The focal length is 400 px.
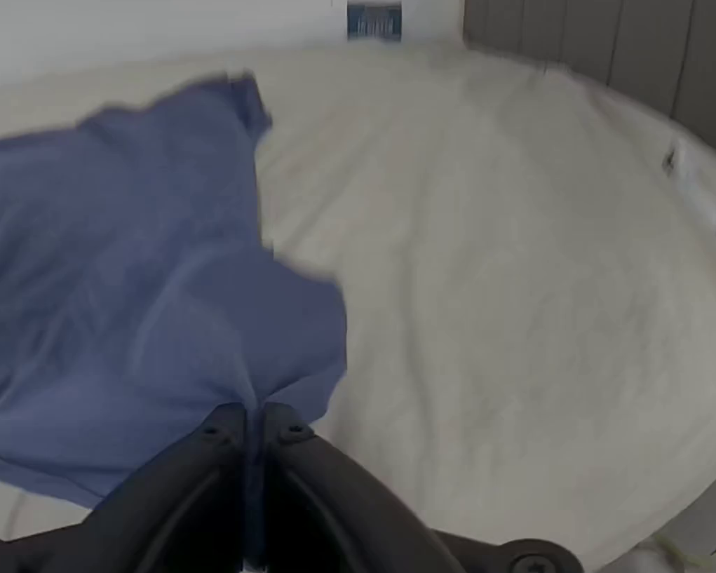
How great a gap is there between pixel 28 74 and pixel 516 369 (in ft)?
4.753

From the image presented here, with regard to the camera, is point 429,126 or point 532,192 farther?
point 429,126

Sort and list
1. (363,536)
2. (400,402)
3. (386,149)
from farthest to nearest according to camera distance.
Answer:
(386,149) > (400,402) > (363,536)

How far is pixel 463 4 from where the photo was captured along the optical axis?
1.030 m

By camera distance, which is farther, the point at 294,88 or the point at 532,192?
the point at 294,88

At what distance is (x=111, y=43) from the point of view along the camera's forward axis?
34.15 inches

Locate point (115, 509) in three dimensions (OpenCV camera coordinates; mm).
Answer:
(-42, 44, 58)

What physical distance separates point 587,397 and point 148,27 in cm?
128.3

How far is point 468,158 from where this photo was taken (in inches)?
15.08

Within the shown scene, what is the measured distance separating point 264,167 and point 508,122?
32.3 cm

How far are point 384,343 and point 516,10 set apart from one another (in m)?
0.963

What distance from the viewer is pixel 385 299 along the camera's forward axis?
0.242 metres

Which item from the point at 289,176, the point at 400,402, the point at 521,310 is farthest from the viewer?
the point at 289,176

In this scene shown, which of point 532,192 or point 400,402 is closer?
point 400,402

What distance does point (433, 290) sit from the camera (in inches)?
9.85

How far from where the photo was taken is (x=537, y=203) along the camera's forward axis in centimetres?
33.4

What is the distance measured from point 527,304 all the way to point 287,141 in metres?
0.277

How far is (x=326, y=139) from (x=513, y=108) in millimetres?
297

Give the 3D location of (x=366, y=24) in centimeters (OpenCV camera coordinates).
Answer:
(6.6, -79.2, 105.8)

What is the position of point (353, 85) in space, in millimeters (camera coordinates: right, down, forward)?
(5, -289, 535)

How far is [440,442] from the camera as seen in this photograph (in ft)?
0.605

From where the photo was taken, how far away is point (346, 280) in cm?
25.0

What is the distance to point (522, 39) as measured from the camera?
0.788 metres
